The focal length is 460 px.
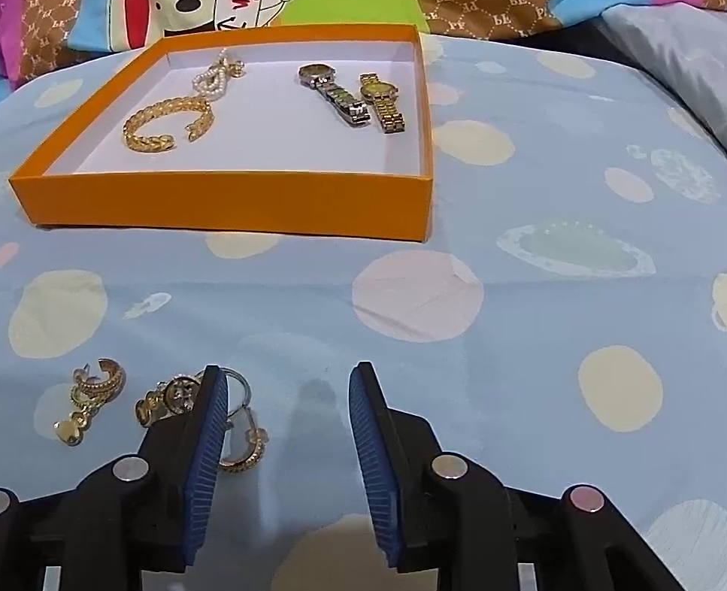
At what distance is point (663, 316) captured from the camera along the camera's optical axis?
163 millimetres

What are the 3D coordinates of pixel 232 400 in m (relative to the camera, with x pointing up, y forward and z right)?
(-0.035, 0.145, -0.042)

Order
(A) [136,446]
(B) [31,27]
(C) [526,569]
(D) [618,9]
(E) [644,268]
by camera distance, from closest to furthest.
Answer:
(C) [526,569]
(A) [136,446]
(E) [644,268]
(D) [618,9]
(B) [31,27]

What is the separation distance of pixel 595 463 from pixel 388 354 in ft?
0.261

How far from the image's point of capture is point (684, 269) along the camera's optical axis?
0.586 feet

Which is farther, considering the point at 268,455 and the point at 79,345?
the point at 79,345

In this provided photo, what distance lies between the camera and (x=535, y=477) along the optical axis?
127 millimetres

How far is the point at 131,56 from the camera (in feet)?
1.203

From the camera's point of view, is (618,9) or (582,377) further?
(618,9)

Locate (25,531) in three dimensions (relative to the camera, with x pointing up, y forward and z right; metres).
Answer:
(-0.043, 0.057, -0.055)

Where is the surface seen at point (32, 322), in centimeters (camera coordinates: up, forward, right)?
(-1.4, 16.6, -14.2)

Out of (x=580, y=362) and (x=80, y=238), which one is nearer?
(x=580, y=362)

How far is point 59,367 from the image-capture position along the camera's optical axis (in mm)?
152

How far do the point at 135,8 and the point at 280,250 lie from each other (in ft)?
1.409

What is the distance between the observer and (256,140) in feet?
0.815

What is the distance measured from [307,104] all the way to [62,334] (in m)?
0.199

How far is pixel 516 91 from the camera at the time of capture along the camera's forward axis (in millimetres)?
285

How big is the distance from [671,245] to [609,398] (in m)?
0.098

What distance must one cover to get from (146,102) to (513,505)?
0.334 metres

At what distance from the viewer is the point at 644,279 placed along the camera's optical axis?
0.577ft

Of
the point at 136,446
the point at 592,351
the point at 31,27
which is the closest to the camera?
the point at 136,446

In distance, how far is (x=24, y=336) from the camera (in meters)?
0.160

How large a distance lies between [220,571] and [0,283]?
17.8cm
